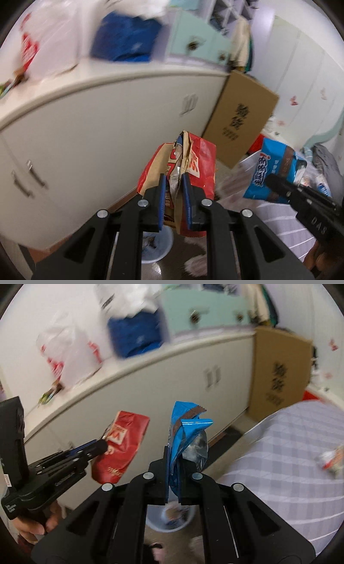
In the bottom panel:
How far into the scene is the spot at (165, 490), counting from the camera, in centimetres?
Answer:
6.8
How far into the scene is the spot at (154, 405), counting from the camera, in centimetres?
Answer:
54.5
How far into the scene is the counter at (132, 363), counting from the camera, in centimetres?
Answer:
44.2
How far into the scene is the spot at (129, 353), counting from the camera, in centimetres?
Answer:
53.4
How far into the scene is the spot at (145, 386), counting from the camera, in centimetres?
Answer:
48.0
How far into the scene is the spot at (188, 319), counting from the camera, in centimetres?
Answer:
52.2
